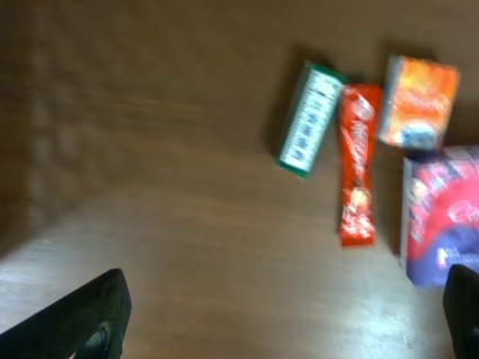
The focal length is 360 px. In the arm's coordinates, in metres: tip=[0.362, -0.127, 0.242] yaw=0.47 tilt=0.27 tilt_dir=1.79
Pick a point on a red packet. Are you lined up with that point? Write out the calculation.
Red packet: at (362, 95)
Where the gripper would land: (270, 142)
Gap right in the image ≈ 0.081 m
Gap up in the image ≈ 0.045 m
Image right, in the arm's axes = (cos(yaw), sin(yaw)) = (cos(0.47), sin(0.47)) = (0.892, 0.453)
Image up, in the arm's axes = (-sin(yaw), cos(yaw)) = (-0.453, 0.892)
Move = gap right × image right + gap up × image up = 0.081 × (0.892, 0.453) + 0.045 × (-0.453, 0.892) = (0.052, 0.077) m
Target = tip + move = (0.362, -0.127) + (0.052, 0.077) = (0.414, -0.050) m
Distance to move = √(0.052² + 0.077²) = 0.093 m
Lined up (within 0.02 m)? 0.093 ≥ 0.02, so no
